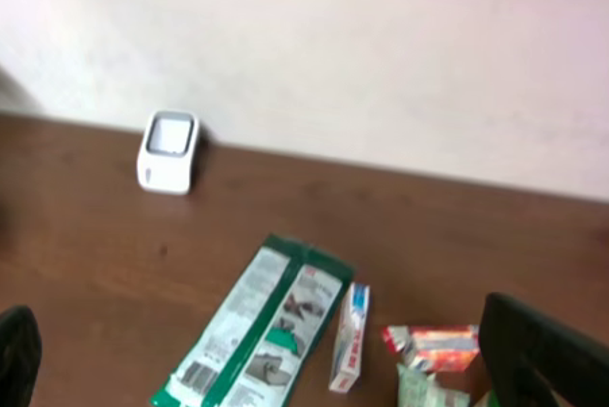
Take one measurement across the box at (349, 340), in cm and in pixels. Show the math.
True size ≈ 13.0 cm
Endpoints: (342, 393), (357, 284)
Size in the image = √((357 - 342)² + (393 - 284)²) = 110 px
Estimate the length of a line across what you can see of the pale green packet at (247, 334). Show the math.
True size ≈ 13.1 cm
Endpoints: (216, 311), (299, 371)
Size in the image = √((299 - 216)² + (371 - 311)²) = 102 px
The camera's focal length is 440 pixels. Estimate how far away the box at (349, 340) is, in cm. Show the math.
Depth = focal length · true size / size in the image = 440 · 13.0 / 110 = 52.0 cm
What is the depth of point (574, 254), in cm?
68.8
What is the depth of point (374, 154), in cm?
80.3
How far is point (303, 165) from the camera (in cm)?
81.6
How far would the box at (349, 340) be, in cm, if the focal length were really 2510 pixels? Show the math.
Depth = focal length · true size / size in the image = 2510 · 13.0 / 110 = 296.6 cm
